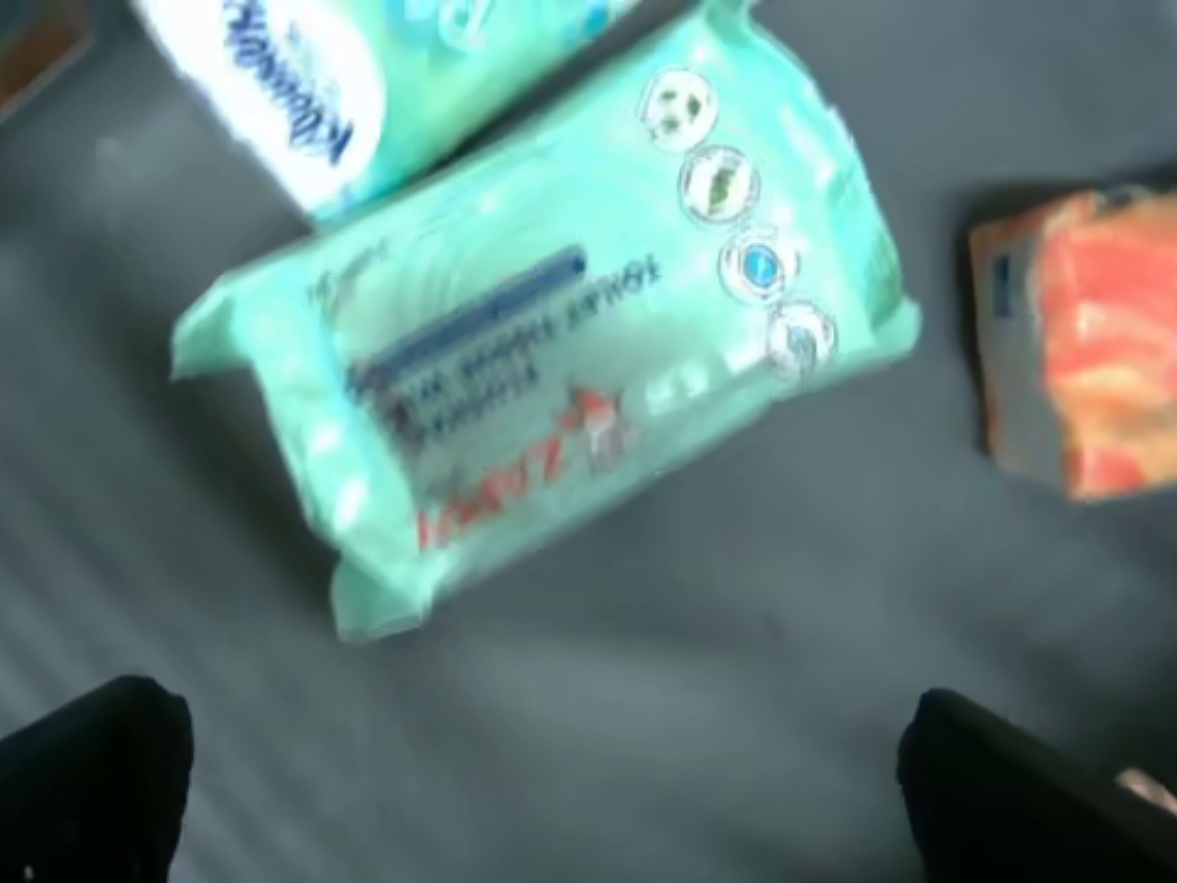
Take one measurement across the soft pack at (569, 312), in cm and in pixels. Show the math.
Real size ≈ 12.2 cm
Opposite edges: (291, 473), (858, 146)
Size in pixels = √((858 − 291)² + (473 − 146)²) = 655 px
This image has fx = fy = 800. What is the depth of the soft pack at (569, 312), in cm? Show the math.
Distance from the camera = focal length × real size ÷ size in pixels = 800 × 12.2 ÷ 655 = 14.9 cm
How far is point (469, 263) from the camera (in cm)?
14.1
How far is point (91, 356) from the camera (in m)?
0.164
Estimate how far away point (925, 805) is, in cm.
9.1
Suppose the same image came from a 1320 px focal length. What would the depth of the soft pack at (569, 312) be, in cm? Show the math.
Distance from the camera = focal length × real size ÷ size in pixels = 1320 × 12.2 ÷ 655 = 24.6 cm
